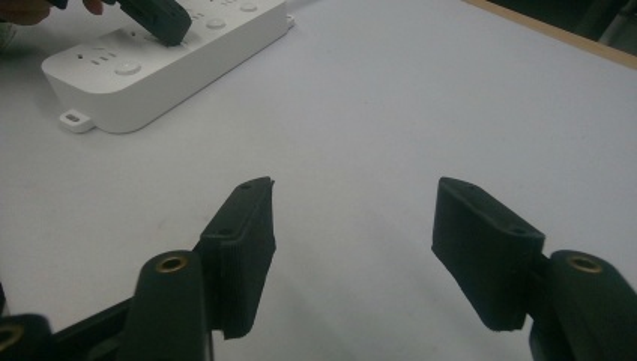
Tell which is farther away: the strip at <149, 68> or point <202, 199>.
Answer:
strip at <149, 68>
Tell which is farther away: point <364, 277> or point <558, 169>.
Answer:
point <558, 169>
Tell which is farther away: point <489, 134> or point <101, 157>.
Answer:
point <489, 134>
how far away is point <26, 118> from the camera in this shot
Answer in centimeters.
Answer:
21.7
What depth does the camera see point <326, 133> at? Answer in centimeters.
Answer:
22.9
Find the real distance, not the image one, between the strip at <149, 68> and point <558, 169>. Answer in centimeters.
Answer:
28.3
